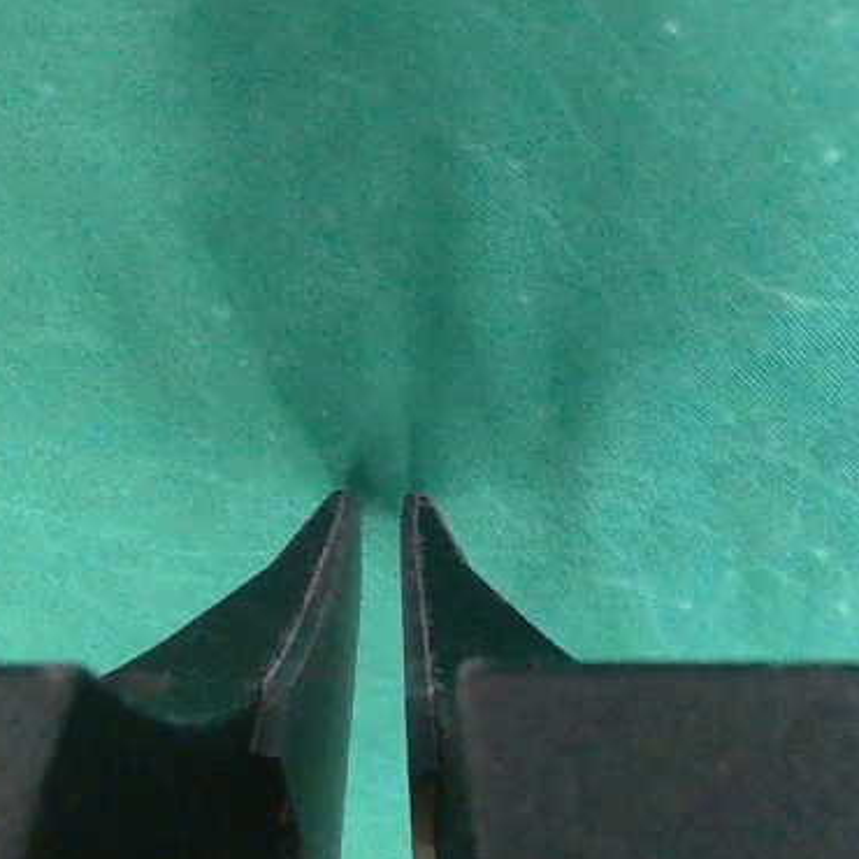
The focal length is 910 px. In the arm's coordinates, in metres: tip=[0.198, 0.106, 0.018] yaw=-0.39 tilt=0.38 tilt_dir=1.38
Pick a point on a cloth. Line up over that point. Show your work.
Cloth: at (665, 198)
Spot straight below the gripper: (387, 486)
Error right in the image ~ 0.039 m
Error up in the image ~ 0.052 m
Image right, in the arm's axes = (cos(yaw), sin(yaw)) = (cos(-0.39), sin(-0.39)) = (0.925, -0.380)
Image up, in the arm's axes = (-sin(yaw), cos(yaw)) = (0.380, 0.925)
Move = error right * image right + error up * image up = 0.039 * (0.925, -0.380) + 0.052 * (0.380, 0.925) = (0.056, 0.033) m
Target = tip + move = (0.198, 0.106) + (0.056, 0.033) = (0.254, 0.139) m
Length of the move = sqrt(0.056**2 + 0.033**2) = 0.065 m
Lined up before the move (within 0.02 m)? 0.065 >= 0.02, so no
